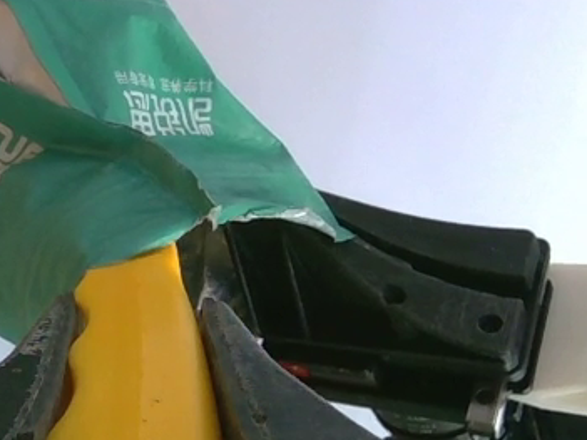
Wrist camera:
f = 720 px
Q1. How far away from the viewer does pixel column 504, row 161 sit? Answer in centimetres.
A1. Its depth is about 79.8 centimetres.

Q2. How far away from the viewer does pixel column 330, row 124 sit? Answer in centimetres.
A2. Its depth is about 76.7 centimetres.

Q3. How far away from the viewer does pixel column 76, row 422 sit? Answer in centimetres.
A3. Its depth is about 8.8 centimetres.

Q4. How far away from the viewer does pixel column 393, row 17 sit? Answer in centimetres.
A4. Its depth is about 72.8 centimetres.

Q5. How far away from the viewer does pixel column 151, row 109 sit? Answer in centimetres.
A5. Its depth is about 19.7 centimetres.

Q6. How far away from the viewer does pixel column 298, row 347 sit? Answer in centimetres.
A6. Its depth is about 28.4 centimetres.

